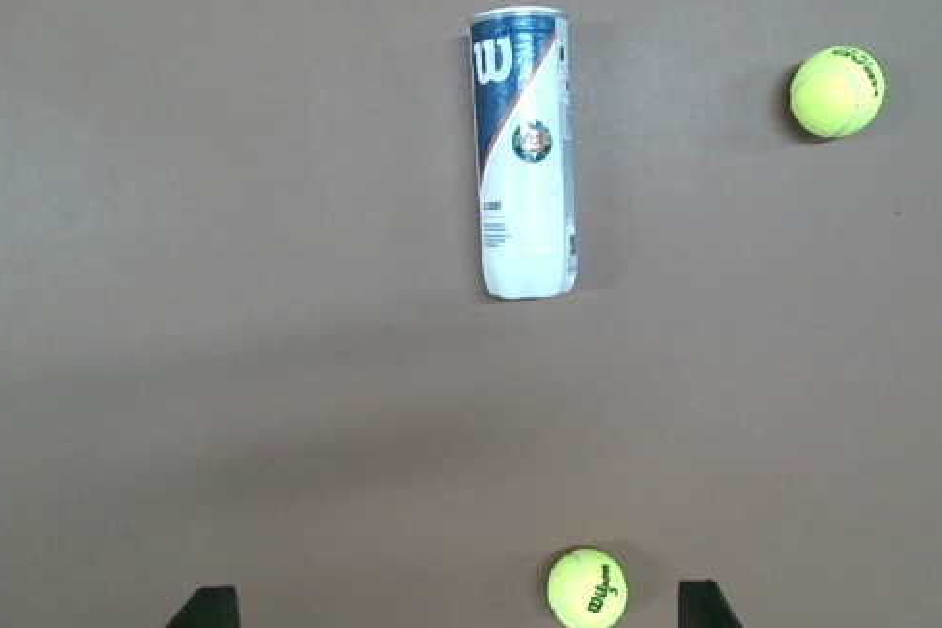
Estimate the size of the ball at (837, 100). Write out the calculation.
Real span ~ 6.5 cm
Opposite edges: (837, 47), (837, 135)
Span in pixels = 135 - 47 = 88 px
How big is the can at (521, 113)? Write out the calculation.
Real span ~ 20.9 cm
Opposite edges: (517, 6), (530, 297)
Span in pixels = sqrt((530 - 517)**2 + (297 - 6)**2) = 291 px
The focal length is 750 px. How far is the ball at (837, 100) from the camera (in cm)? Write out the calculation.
Depth = focal length * real span / span in pixels = 750 * 6.5 / 88 = 55.4 cm
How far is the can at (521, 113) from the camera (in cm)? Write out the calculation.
Depth = focal length * real span / span in pixels = 750 * 20.9 / 291 = 53.9 cm
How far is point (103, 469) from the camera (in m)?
0.665
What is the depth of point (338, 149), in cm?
61.5
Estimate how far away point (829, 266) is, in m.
0.624
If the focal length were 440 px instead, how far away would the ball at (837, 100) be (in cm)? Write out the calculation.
Depth = focal length * real span / span in pixels = 440 * 6.5 / 88 = 32.5 cm
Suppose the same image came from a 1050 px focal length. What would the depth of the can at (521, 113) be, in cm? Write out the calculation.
Depth = focal length * real span / span in pixels = 1050 * 20.9 / 291 = 75.4 cm
